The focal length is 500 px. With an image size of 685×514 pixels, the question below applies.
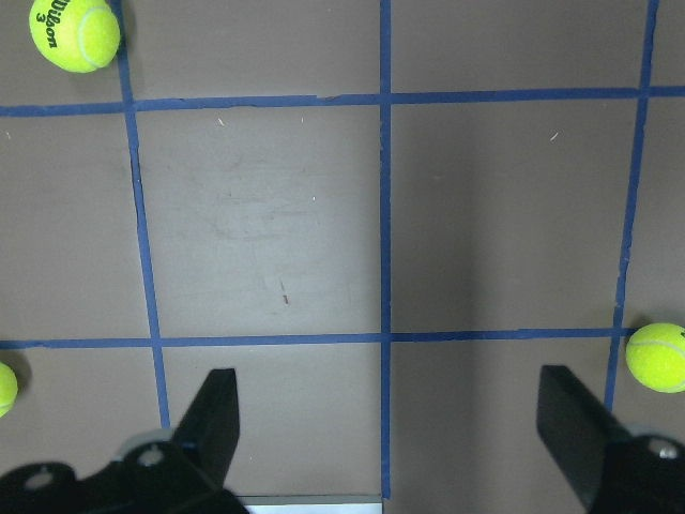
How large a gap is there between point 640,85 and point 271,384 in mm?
466

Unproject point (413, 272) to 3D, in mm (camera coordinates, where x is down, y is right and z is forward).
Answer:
(18, 63, 504)

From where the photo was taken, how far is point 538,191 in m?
0.48

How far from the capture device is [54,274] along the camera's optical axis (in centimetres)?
50.5

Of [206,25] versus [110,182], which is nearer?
[206,25]

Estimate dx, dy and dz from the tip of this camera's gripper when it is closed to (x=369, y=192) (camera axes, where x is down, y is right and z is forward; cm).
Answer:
(-10.0, 0.6, 32.6)

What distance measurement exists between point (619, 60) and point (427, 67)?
0.576ft

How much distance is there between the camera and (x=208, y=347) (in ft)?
1.72

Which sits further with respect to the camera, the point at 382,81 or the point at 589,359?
the point at 589,359

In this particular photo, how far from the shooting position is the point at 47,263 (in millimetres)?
502

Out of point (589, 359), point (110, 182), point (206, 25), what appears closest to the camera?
point (206, 25)

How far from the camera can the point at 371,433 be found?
21.56 inches

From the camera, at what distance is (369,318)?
0.52m

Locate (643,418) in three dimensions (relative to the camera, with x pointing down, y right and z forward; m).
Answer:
(0.177, 0.318, 0.542)

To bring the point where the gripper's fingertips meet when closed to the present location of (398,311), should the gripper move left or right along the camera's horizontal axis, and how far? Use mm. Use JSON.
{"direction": "right", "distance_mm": 37}

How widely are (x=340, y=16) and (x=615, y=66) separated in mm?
256

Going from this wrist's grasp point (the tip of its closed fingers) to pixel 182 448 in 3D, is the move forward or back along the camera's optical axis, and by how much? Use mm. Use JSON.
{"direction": "back", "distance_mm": 51}

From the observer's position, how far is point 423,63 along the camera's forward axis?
45.7cm

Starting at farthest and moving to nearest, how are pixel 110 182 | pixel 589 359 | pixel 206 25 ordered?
pixel 589 359
pixel 110 182
pixel 206 25

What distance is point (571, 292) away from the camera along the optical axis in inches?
20.05

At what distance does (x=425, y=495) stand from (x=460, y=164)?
1.214 ft

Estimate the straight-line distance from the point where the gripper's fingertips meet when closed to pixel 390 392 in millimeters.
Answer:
393

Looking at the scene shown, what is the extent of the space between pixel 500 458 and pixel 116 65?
561 millimetres

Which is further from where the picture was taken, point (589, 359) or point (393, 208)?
point (589, 359)

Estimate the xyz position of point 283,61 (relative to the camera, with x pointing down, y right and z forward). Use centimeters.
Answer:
(-17.7, -6.2, 45.7)

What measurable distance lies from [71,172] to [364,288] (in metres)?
0.31

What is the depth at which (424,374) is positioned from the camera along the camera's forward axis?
0.53 meters
